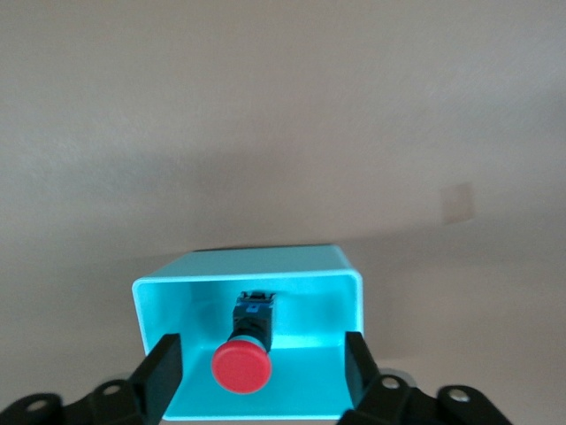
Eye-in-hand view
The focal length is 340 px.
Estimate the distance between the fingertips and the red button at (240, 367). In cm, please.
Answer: around 6.3cm
